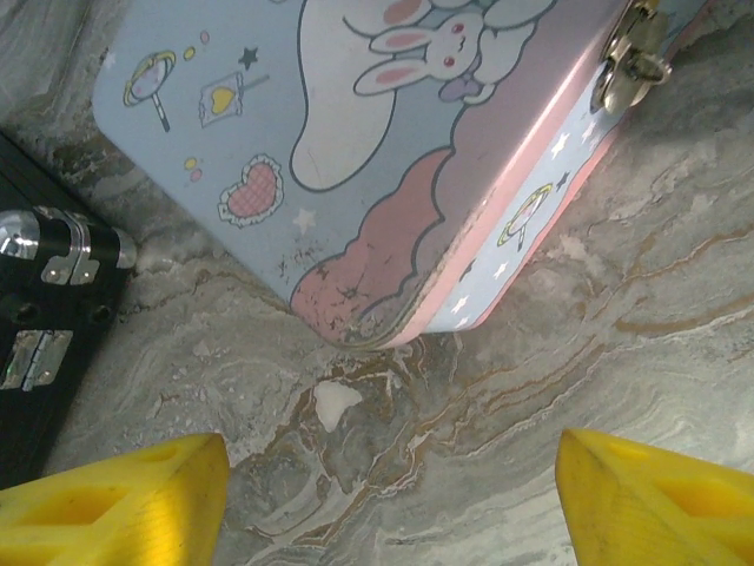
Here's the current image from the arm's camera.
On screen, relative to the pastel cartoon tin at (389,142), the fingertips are lower.
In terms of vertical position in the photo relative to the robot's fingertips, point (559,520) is further down.
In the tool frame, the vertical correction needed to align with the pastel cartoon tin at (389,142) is 5.7 cm up.
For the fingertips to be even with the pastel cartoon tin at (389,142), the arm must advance 1 inch.
